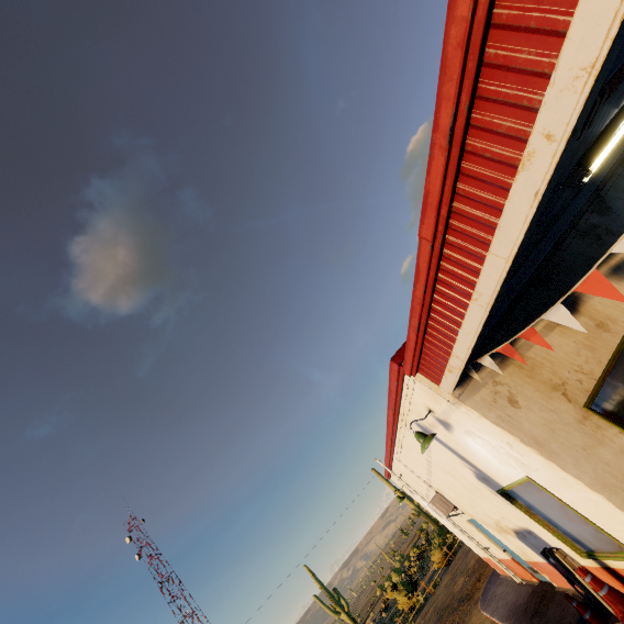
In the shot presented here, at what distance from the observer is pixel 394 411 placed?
7.44m

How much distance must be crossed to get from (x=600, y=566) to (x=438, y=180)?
716cm

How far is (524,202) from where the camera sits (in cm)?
237

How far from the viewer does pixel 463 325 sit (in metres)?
3.80

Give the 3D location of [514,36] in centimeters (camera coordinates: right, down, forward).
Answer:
(108, -144, 183)

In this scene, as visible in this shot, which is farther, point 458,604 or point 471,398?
point 458,604

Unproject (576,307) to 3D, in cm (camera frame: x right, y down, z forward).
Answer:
(442, -8, 566)

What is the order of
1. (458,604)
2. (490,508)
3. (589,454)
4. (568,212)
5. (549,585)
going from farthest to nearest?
(458,604)
(549,585)
(490,508)
(568,212)
(589,454)

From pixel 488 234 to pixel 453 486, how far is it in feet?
25.9

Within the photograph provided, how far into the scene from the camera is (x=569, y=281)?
234 inches

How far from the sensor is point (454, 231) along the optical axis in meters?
3.01

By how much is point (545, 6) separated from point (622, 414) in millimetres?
5294

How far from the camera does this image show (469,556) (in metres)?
18.3

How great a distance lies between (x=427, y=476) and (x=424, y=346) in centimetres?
665

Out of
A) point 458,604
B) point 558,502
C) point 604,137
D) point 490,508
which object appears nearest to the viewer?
point 604,137

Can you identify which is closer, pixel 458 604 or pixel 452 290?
pixel 452 290

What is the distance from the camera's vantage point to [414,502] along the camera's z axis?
4132cm

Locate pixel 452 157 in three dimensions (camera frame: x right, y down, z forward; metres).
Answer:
(1.02, -1.09, 2.47)

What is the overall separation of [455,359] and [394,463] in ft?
28.1

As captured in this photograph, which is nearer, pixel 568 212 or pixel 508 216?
pixel 508 216

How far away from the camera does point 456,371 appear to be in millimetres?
4589

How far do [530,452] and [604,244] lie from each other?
4.24m

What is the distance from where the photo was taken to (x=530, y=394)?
16.5 ft
